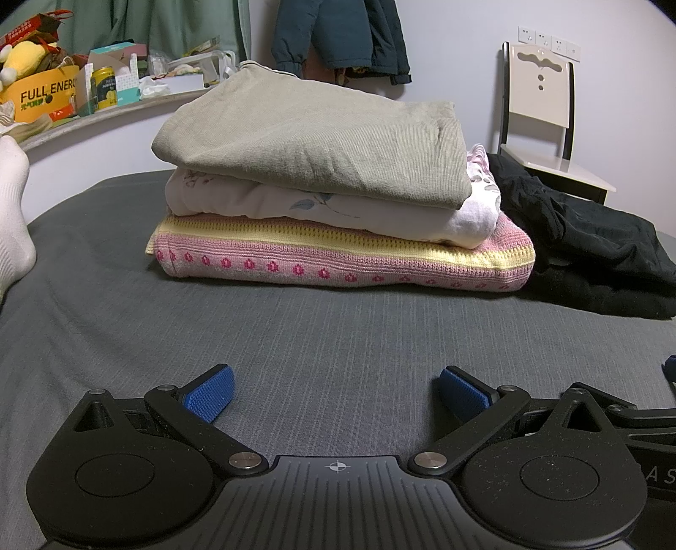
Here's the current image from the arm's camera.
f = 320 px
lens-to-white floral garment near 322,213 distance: 173 millimetres
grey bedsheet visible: True
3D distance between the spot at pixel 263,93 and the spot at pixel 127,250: 187 millimetres
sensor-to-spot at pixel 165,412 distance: 75 millimetres
